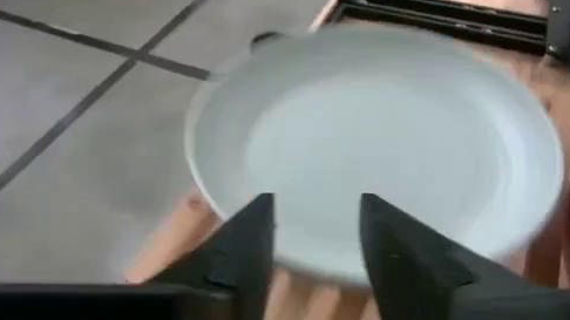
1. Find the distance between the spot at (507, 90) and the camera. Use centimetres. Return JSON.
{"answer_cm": 22}
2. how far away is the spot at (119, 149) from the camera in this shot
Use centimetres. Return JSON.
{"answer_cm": 149}
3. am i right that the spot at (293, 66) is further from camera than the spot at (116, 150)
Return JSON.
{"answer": false}
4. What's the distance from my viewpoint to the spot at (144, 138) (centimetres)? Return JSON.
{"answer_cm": 151}
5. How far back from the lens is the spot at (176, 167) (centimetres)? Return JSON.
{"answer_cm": 142}
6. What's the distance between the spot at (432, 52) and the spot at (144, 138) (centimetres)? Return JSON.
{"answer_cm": 142}
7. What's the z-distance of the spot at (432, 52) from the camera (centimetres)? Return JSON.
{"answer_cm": 25}
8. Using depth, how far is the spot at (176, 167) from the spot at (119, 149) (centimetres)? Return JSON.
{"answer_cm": 26}
